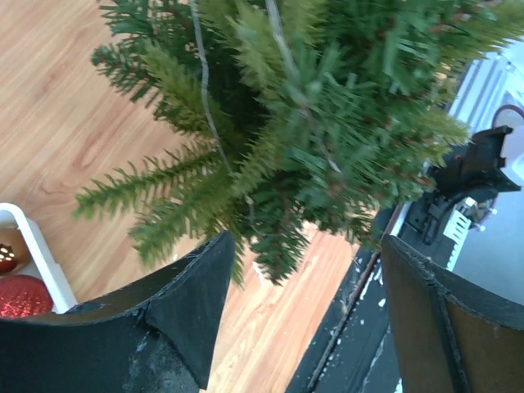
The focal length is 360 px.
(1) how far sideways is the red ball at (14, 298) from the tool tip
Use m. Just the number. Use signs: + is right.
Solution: -0.258
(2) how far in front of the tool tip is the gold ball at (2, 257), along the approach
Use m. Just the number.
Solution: 0.087
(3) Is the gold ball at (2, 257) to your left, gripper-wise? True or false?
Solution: True
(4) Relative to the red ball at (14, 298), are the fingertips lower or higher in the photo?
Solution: Higher
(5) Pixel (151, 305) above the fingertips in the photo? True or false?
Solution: False
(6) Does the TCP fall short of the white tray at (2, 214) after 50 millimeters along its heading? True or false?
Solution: True
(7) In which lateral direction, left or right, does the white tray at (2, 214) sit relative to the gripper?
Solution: left
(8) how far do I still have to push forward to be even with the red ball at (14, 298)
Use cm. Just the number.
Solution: 4.5
